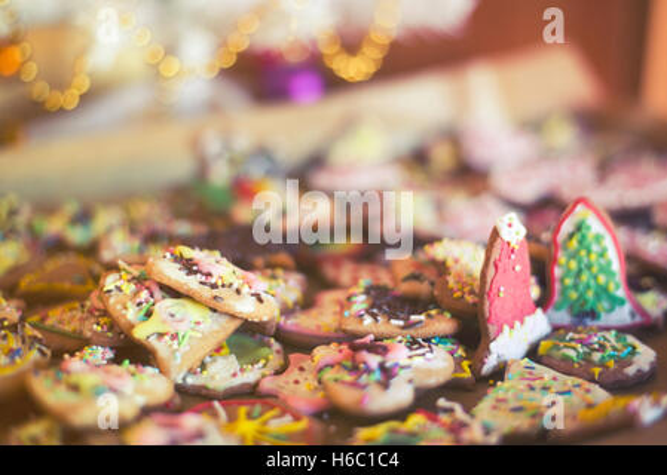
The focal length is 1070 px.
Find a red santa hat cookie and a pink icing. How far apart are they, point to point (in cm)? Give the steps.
Red santa hat cookie: pixel (507, 299), depth ~ 51.8 cm
Pink icing: pixel (510, 288), depth ~ 51.9 cm
Offset in the image plane ~ 0.5 cm
Depth offset = 51.9 - 51.8 = 0.1 cm
Total distance = sqrt(offset in the image plane**2 + depth offset**2) = sqrt(0.5**2 + 0.1**2) = 0.5 cm
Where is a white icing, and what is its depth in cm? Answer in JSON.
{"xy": [516, 340], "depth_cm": 52.2}
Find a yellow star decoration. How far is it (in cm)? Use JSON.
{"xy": [262, 429], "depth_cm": 47.9}
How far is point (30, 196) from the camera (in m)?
0.722
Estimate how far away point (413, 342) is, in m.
0.516
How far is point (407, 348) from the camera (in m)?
0.508
